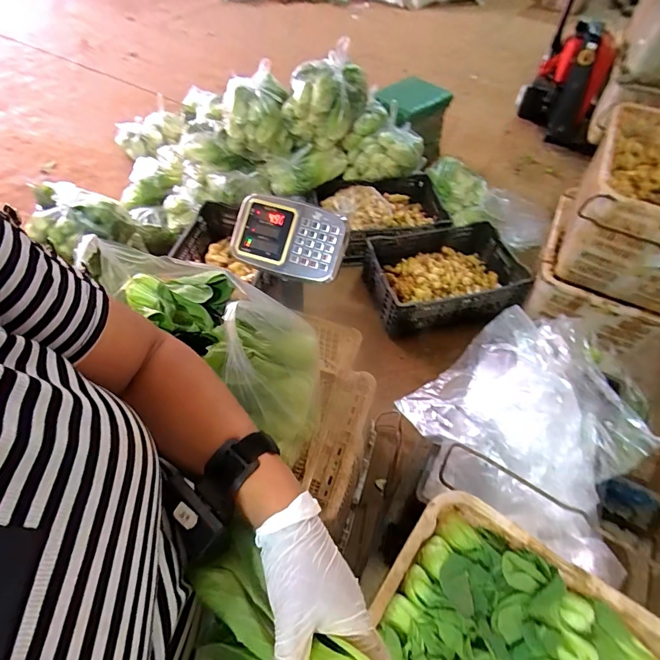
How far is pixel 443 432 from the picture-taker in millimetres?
984

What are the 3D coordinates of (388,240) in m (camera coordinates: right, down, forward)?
(0.259, -0.402, 1.738)

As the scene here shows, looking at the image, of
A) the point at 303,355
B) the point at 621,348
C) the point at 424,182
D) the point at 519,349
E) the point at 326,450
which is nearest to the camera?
the point at 303,355

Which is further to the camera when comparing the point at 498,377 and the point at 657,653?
the point at 498,377

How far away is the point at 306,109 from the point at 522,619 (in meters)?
1.80

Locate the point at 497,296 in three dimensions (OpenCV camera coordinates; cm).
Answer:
(66.0, -13.0, 152.9)

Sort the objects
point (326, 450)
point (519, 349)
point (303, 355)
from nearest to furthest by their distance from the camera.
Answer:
point (303, 355)
point (326, 450)
point (519, 349)

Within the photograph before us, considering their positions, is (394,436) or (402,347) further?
(402,347)

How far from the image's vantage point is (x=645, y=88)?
204.1 cm

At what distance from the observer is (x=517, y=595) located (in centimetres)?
70.2

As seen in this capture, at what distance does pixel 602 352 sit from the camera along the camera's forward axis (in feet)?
4.50

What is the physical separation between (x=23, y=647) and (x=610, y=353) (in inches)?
65.39

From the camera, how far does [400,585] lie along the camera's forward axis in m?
0.71

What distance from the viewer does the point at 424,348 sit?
5.203 ft

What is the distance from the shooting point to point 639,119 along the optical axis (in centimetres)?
140.3

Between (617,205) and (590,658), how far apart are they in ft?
3.47

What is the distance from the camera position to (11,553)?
0.574ft

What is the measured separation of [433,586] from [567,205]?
1543 mm

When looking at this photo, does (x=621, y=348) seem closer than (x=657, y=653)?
No

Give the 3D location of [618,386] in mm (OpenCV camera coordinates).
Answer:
(841, 165, 1133)

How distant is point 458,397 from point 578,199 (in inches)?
43.28

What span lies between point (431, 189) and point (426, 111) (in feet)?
2.06

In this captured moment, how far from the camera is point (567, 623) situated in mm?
678
